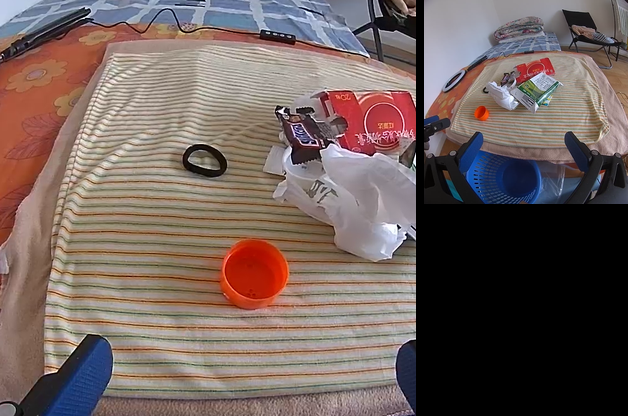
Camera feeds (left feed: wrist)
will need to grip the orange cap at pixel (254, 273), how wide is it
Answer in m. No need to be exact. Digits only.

0.05

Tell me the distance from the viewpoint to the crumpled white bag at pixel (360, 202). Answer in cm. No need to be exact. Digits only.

22

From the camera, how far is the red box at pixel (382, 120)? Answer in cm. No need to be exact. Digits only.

35

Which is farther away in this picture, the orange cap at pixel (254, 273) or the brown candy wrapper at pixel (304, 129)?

brown candy wrapper

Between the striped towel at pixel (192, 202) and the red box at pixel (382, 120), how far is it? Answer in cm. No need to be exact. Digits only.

23

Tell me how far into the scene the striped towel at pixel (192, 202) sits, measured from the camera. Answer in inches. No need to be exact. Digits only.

11

